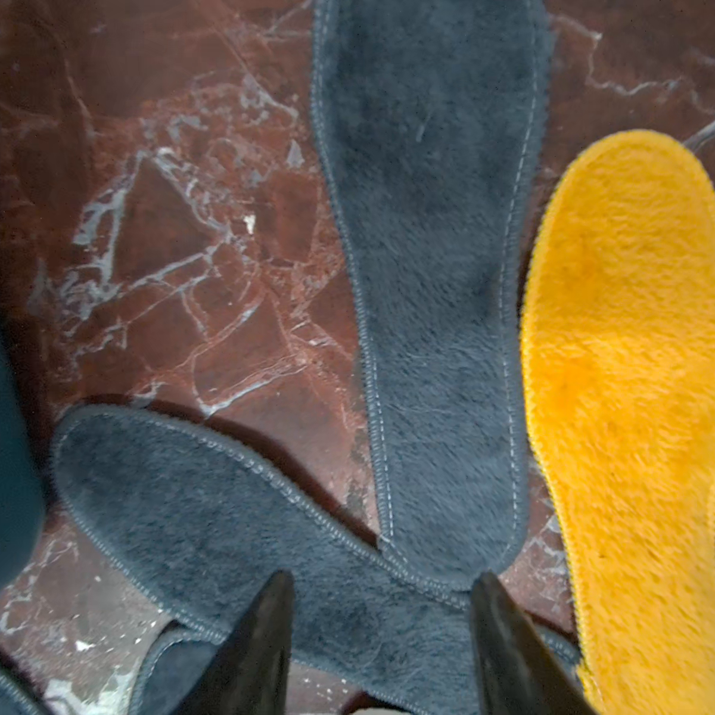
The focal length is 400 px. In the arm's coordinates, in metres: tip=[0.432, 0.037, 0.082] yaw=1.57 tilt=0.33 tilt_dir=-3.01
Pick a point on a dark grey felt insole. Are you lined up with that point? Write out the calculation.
Dark grey felt insole: pixel (199, 519)
Going straight down, the gripper lands at: (389, 466)
Error right in the image: about -0.081 m
Error up in the image: about -0.024 m
Image right, in the arm's axes = (cos(yaw), sin(yaw)) = (cos(1.57), sin(1.57)) = (0.001, 1.000)
Image up, in the arm's axes = (-sin(yaw), cos(yaw)) = (-1.000, 0.001)
Move = error right * image right + error up * image up = -0.081 * (0.001, 1.000) + (-0.024) * (-1.000, 0.001) = (0.024, -0.081) m
Target = tip + move = (0.432, 0.037) + (0.024, -0.081) = (0.456, -0.044) m
Distance to move = sqrt(0.024^2 + (-0.081)^2) = 0.084 m
Lined up (within 0.02 m)? 0.084 >= 0.02, so no
